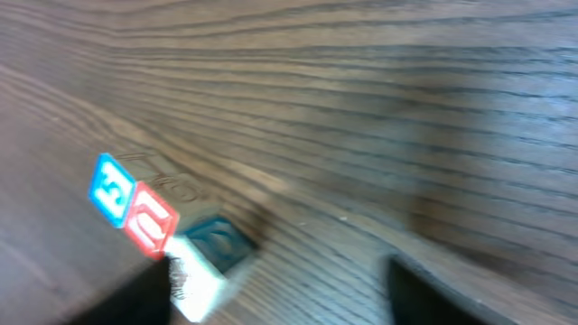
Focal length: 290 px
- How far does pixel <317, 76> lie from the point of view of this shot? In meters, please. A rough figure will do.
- about 0.12 m
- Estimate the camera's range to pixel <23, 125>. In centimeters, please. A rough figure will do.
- about 25 cm
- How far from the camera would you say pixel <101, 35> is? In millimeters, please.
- about 190 mm
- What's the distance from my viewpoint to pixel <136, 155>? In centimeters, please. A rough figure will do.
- about 17 cm
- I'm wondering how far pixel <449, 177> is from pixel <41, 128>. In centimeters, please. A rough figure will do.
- about 29 cm
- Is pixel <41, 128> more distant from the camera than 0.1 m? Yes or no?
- yes
